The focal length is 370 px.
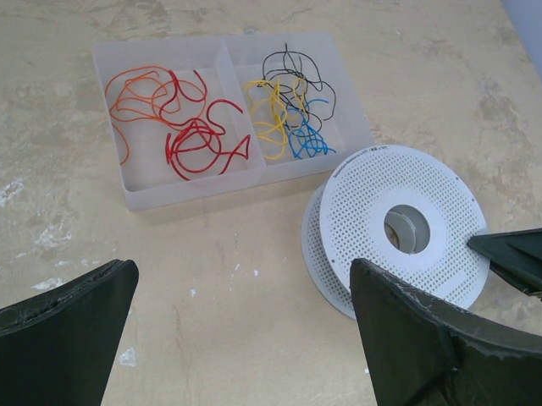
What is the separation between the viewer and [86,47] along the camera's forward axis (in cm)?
42.6

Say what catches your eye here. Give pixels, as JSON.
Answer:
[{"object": "clear tray", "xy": [149, 200]}]

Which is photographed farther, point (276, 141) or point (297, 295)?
point (276, 141)

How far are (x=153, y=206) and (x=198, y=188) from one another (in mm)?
55

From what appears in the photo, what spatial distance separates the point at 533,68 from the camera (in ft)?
2.26

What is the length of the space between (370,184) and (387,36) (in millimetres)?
323

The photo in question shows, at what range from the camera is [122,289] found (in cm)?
13.4

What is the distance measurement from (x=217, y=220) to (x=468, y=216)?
0.962 ft

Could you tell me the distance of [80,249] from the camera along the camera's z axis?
35.4 centimetres

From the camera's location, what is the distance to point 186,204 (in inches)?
15.83

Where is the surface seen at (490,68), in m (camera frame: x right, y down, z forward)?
(0.386, -0.236, 0.648)

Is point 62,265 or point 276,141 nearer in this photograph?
point 62,265

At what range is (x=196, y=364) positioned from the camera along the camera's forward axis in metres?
0.35

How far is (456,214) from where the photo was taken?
0.43 meters

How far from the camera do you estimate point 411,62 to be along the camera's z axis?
590mm

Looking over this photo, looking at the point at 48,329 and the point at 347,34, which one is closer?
the point at 48,329

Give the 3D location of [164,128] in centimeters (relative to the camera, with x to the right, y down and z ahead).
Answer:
(-12.3, -8.5, 41.6)

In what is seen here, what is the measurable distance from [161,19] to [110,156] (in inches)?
8.18
